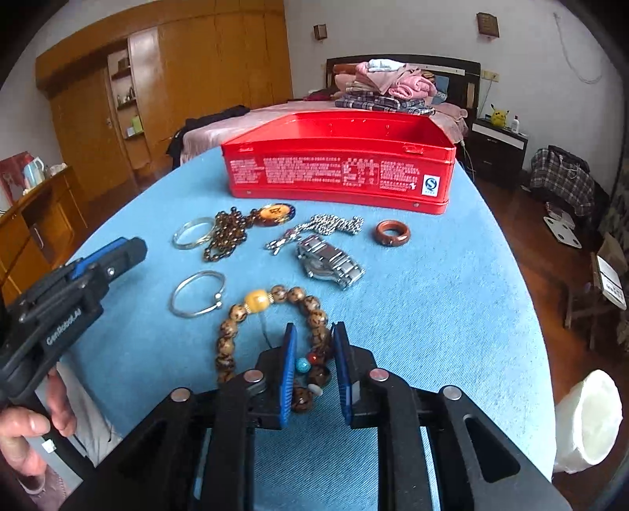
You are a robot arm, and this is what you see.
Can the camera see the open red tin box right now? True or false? true
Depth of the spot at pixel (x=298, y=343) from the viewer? 12.6 centimetres
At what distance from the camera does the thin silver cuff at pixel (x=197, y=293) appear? 16.2 centimetres
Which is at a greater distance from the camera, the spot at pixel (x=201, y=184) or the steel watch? the spot at pixel (x=201, y=184)
